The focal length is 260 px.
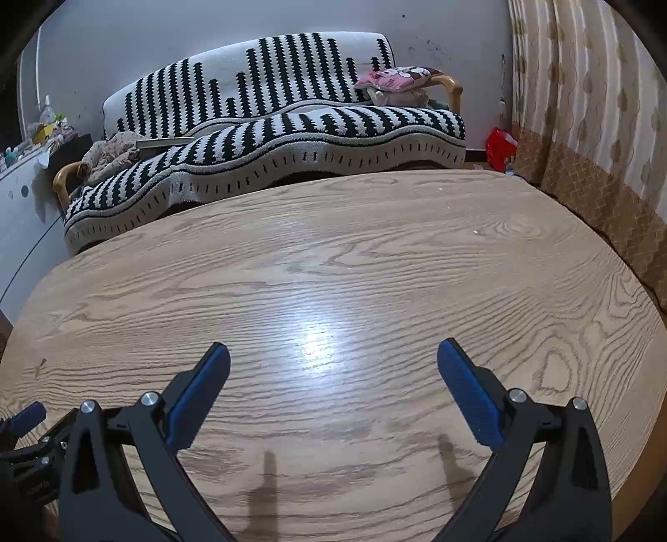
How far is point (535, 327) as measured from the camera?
0.167m

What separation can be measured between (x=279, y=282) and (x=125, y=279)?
0.230 metres

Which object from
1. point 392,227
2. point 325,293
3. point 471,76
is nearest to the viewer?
point 325,293

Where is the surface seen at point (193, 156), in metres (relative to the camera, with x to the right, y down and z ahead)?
(-0.428, -0.358, 0.633)

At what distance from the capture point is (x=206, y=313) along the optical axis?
0.210 metres

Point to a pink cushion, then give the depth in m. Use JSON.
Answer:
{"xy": [396, 77], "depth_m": 0.812}

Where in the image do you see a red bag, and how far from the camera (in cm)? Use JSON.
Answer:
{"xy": [500, 148], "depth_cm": 153.7}

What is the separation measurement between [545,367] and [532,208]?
0.970 feet

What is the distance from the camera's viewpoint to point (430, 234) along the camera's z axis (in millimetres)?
272

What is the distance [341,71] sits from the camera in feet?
3.213

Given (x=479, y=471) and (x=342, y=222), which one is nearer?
(x=479, y=471)

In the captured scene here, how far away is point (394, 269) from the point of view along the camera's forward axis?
23.4 cm

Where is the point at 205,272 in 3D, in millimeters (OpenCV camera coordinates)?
(-139, -2, 253)

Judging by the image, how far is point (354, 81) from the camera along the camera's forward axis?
101.2 centimetres

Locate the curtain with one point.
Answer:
(584, 104)

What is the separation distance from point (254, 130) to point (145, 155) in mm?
472

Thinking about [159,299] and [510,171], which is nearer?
[159,299]

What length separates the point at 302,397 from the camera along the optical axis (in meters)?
0.153

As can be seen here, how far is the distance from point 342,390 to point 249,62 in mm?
1365

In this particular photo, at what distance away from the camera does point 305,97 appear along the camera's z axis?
0.990m
